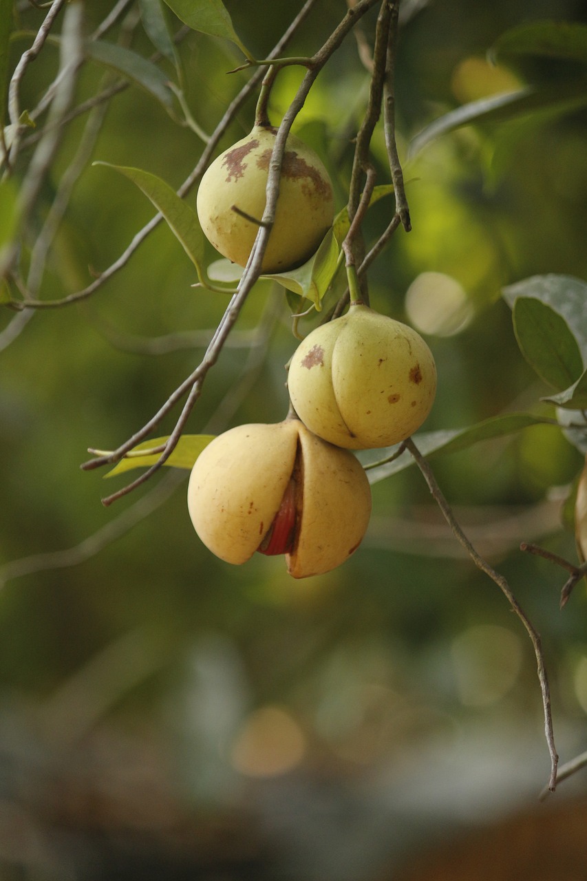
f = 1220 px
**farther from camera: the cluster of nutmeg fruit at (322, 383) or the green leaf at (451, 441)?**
the green leaf

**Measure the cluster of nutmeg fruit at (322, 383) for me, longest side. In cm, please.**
15.2 cm

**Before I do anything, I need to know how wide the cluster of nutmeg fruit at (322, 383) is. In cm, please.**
8.7 cm

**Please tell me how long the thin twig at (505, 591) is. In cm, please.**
12.9 cm

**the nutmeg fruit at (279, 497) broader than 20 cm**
nope

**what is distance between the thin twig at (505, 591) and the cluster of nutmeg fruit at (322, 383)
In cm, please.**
9.4 cm

